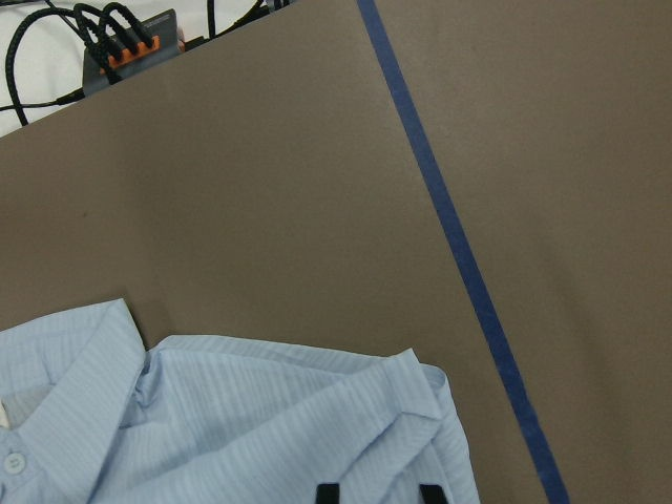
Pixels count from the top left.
Estimate how far the spot at 589,378 lies from the spot at 203,203 in the physical scene. Report lengths in centimeters. Digits only.
23.8
Order the spot at 455,294 and the spot at 257,96 by distance to the camera: which is closest?
spot at 455,294
Compute the depth of the spot at 39,236 in camera coordinates. Report lengths in centimeters. Digits only.
32.0
Say whether the spot at 589,378 sits closer to the lens than the spot at 358,186 does.
yep
How much distance separates the camera from the spot at 353,173? Report lengths in centimeters. Digits only.
28.7
What's the camera depth reading for the spot at 203,203? Report lengths in centimeters. Digits only.
30.2
